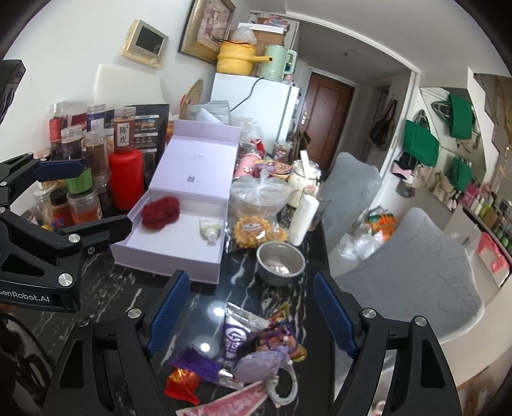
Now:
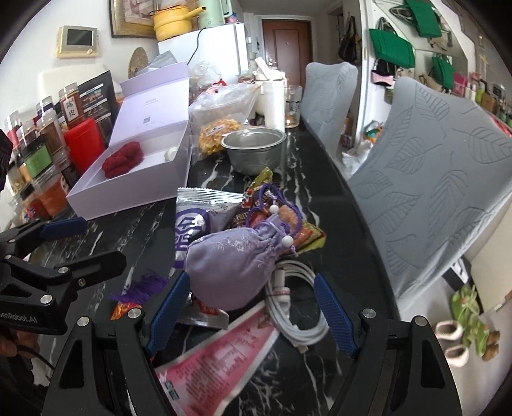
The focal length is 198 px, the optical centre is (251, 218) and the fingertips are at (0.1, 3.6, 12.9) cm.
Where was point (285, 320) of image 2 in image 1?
[273, 391]
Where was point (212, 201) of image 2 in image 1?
[250, 322]
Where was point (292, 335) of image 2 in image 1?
[274, 398]
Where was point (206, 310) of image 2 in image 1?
[232, 380]
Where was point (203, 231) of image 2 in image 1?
[244, 343]
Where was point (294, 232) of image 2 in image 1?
[291, 352]
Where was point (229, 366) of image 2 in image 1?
[240, 409]
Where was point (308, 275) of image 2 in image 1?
[291, 372]
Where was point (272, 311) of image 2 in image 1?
[268, 385]
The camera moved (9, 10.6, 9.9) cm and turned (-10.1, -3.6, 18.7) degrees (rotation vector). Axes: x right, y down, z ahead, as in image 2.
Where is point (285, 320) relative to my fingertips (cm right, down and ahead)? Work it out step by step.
In image 1: (273, 391)
Lens distortion: too large to triangulate
Depth by eye ≈ 13.0 cm
Right of the camera ≈ 2.5 cm
Down from the camera ≈ 7.5 cm
From the fingertips = (right, down, depth) − fingertips = (2.5, 7.5, 13.0) − (0.1, 3.6, 12.9) = (2.4, 3.9, 0.1) cm
Would closing now pinch that exact spot? no
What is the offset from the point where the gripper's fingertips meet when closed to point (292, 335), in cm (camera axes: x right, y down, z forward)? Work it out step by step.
In image 1: (274, 398)
Lens distortion: too large to triangulate
Depth by eye ≈ 12.0 cm
Right of the camera ≈ 2.9 cm
Down from the camera ≈ 8.3 cm
From the fingertips = (right, down, depth) − fingertips = (2.9, 8.3, 12.0) − (0.1, 3.6, 12.9) = (2.8, 4.7, -0.9) cm
Would closing now pinch that exact spot? no
